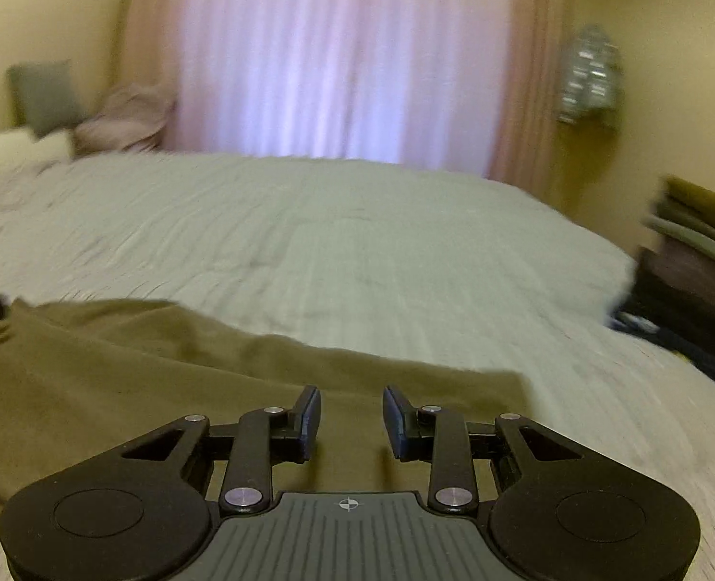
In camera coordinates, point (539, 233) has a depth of 701 millimeters.
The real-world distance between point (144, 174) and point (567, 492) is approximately 1082 millimeters.
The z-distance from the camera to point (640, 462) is 166 millimeters.
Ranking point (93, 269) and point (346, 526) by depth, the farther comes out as point (93, 269).
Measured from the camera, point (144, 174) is 845 millimeters away.
